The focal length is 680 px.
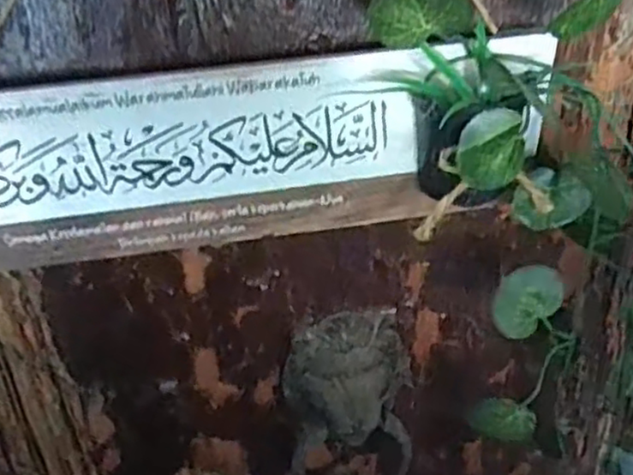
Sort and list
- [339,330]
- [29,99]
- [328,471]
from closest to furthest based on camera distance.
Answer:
1. [29,99]
2. [339,330]
3. [328,471]

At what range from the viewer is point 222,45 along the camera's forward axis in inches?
10.23

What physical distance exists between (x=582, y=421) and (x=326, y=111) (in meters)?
0.260

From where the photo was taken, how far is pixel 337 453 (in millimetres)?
382

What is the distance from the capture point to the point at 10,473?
1.136ft

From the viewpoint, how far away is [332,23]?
0.264 meters

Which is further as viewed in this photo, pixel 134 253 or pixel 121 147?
pixel 134 253

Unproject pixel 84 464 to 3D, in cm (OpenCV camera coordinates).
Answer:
(-12.1, 11.7, 35.4)

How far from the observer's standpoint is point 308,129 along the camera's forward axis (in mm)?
272

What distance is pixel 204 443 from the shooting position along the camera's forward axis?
36.4 cm

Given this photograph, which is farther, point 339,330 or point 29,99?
point 339,330

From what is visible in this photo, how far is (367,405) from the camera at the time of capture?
0.333 m

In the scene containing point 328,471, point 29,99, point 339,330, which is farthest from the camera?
point 328,471

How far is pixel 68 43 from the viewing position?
9.88 inches

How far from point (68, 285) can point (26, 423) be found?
8.9 centimetres

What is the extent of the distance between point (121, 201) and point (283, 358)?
0.389 feet

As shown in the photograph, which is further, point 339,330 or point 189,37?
point 339,330

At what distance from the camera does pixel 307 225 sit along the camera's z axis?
30.2 centimetres

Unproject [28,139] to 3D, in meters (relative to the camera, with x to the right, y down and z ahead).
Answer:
(-0.110, -0.037, 0.253)

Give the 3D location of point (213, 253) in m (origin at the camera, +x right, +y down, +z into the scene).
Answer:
(-0.047, 0.007, 0.307)

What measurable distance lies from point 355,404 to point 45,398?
15.1cm

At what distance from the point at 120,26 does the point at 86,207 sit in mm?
74

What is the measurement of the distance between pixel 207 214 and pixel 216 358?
0.084 metres
